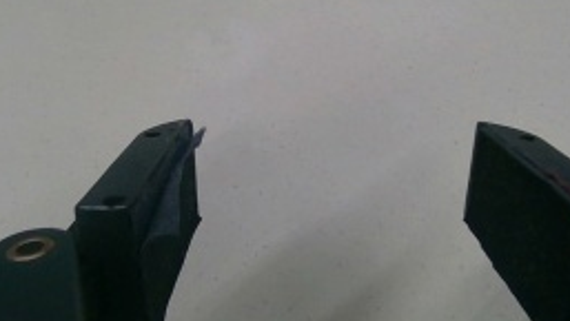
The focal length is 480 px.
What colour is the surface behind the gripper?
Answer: light grey
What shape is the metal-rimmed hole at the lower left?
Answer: The metal-rimmed hole is round.
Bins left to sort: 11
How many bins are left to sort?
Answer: There are 11 bins left to sort.
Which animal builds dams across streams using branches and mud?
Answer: Beavers build dams across streams using branches and mud.
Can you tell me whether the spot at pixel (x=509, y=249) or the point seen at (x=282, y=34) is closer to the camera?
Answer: spot at pixel (x=509, y=249)
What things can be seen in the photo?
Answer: two gripper fingers and a plain speckled surface
